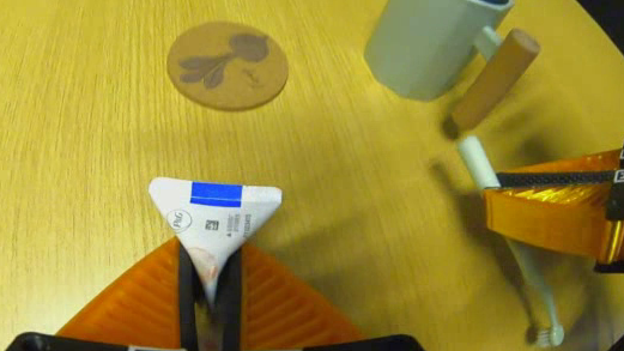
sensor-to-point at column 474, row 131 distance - 28.9 centimetres.
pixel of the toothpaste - column 214, row 215
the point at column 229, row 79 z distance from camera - 24.7 centimetres.
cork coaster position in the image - column 228, row 65
